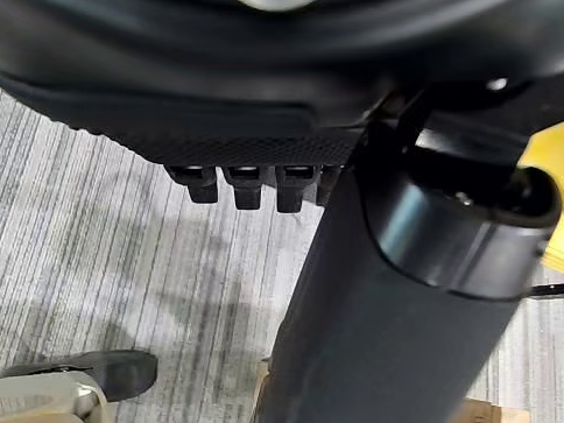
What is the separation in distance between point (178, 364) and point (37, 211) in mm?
297

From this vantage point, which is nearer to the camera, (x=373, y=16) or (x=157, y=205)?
(x=373, y=16)

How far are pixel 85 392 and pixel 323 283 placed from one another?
0.267 m

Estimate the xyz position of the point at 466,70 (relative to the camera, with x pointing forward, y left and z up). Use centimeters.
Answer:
(5.0, -2.5, 1.9)

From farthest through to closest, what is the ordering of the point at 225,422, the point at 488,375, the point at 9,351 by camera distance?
the point at 488,375 > the point at 225,422 > the point at 9,351

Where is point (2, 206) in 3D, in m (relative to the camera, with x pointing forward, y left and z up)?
(0.474, 0.379, 0.006)

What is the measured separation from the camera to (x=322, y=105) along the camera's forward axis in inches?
2.19

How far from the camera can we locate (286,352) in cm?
8.0

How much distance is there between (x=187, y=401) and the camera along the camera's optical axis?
509 mm

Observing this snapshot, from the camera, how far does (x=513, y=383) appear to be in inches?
32.52

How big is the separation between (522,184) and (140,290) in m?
0.534

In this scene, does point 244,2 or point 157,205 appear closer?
point 244,2

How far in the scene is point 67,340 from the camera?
466 mm

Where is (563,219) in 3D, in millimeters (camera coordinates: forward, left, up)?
(612, -479, -16)

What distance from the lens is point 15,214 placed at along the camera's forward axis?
0.478 m

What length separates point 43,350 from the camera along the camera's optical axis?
45.4 centimetres

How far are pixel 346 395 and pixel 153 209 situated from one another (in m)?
0.526

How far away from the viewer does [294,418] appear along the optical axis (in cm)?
7.7

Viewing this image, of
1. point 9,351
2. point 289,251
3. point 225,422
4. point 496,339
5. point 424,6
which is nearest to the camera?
point 424,6

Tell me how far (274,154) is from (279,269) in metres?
0.542

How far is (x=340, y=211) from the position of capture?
0.216 feet

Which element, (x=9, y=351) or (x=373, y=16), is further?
(x=9, y=351)

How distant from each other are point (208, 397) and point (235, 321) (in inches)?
4.76
